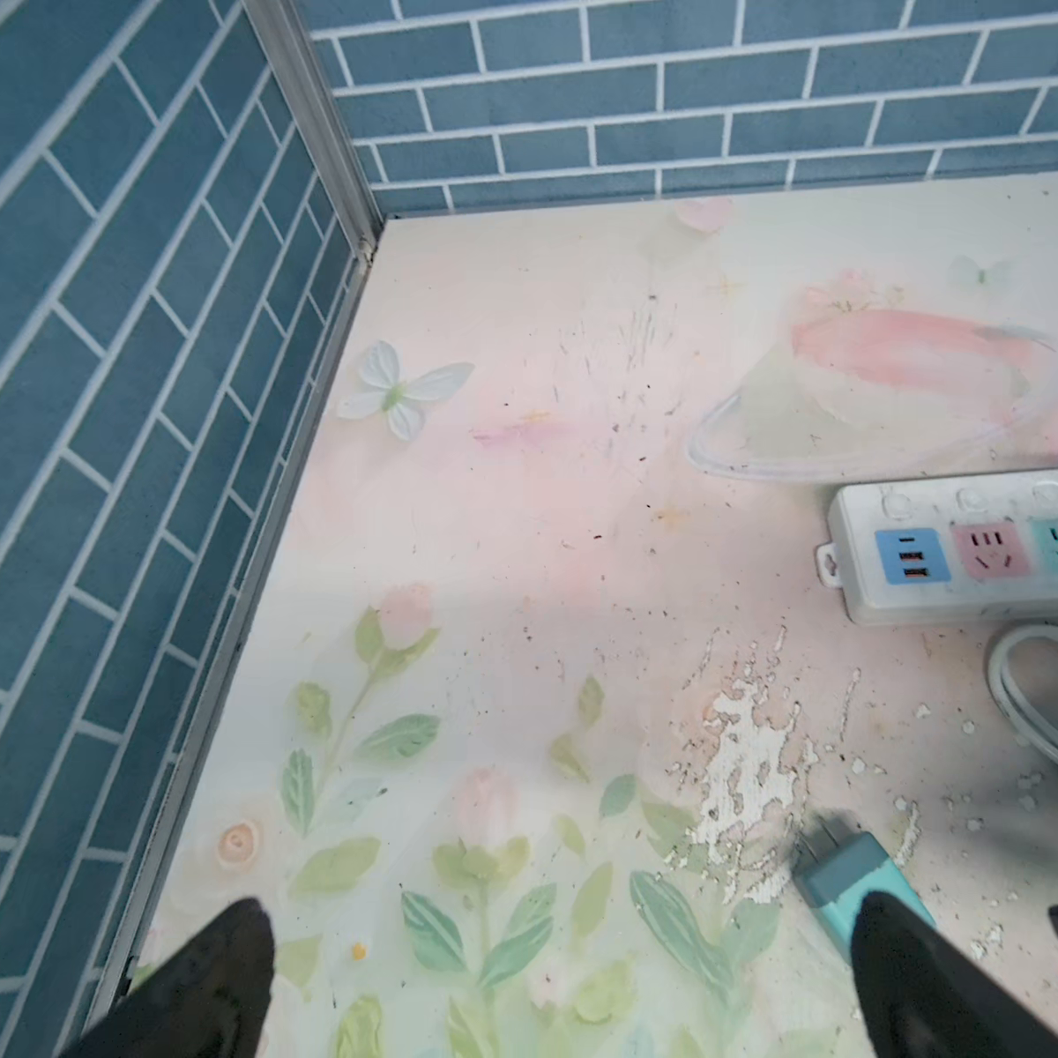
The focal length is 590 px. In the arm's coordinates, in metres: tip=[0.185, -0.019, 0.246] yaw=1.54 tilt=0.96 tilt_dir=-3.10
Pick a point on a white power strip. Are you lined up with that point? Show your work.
White power strip: pixel (981, 545)
Where the gripper would land if lowered vertically: (609, 902)
Offset right in the picture ≈ 0.221 m
Offset up in the picture ≈ 0.169 m
Picture right, in the arm's axes = (cos(yaw), sin(yaw)) = (cos(1.54), sin(1.54)) = (0.031, 1.000)
Picture up, in the arm's axes = (-sin(yaw), cos(yaw)) = (-1.000, 0.031)
Move = offset right × picture right + offset up × picture up = 0.221 × (0.031, 1.000) + 0.169 × (-1.000, 0.031) = (-0.162, 0.226) m
New position = tip + move = (0.185, -0.019) + (-0.162, 0.226) = (0.023, 0.207) m
Distance to move = √((-0.162)² + 0.226²) = 0.278 m
Lined up (within 0.02 m)? 0.278 ≥ 0.02, so no
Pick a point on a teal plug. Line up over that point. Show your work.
Teal plug: pixel (846, 865)
Where the gripper would land if lowered vertically: (609, 902)
Offset right in the picture ≈ 0.115 m
Offset up in the picture ≈ 0.015 m
Picture right, in the arm's axes = (cos(yaw), sin(yaw)) = (cos(1.54), sin(1.54)) = (0.031, 1.000)
Picture up, in the arm's axes = (-sin(yaw), cos(yaw)) = (-1.000, 0.031)
Move = offset right × picture right + offset up × picture up = 0.115 × (0.031, 1.000) + 0.015 × (-1.000, 0.031) = (-0.011, 0.115) m
New position = tip + move = (0.185, -0.019) + (-0.011, 0.115) = (0.174, 0.096) m
Distance to move = √((-0.011)² + 0.115²) = 0.116 m
Lined up already (within 0.02 m)? 0.116 ≥ 0.02, so no
